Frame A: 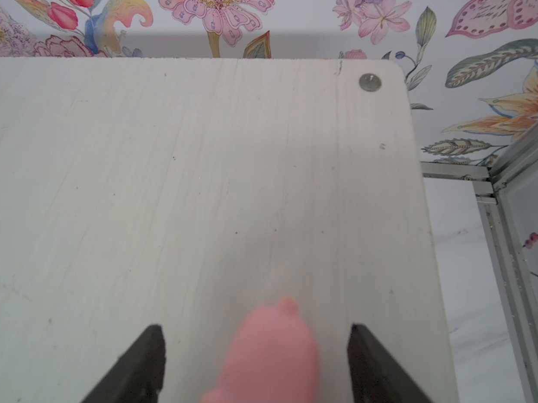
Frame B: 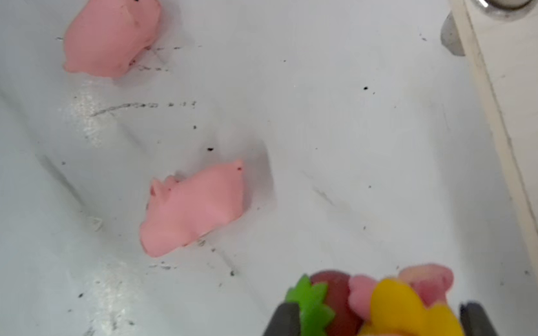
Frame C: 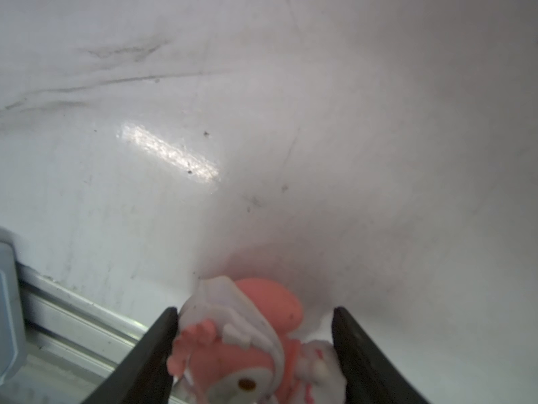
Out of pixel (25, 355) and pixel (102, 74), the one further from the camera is pixel (25, 355).
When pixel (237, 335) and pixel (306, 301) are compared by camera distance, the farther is pixel (306, 301).
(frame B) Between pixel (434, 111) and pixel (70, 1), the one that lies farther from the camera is pixel (70, 1).
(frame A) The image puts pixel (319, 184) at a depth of 14.2 cm.
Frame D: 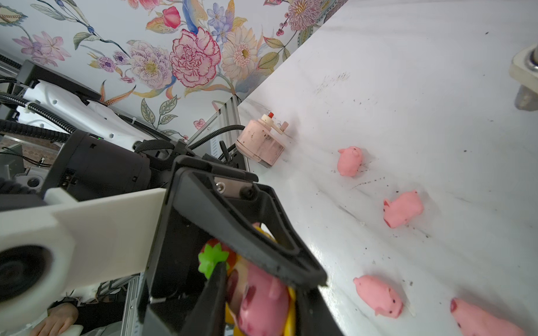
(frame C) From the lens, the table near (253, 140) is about 8.0 cm away.
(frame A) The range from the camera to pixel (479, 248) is 47.5 cm.
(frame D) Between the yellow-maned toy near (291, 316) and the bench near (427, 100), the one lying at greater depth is the bench.
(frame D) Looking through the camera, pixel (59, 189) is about 9.6 cm away.
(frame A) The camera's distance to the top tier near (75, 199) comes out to 14.6 cm.
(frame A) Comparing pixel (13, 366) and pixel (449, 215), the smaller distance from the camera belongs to pixel (13, 366).
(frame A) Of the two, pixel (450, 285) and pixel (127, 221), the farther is pixel (450, 285).
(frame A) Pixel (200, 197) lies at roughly 14.2 cm from the camera.
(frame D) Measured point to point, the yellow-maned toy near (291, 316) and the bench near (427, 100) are 33.4 cm apart.
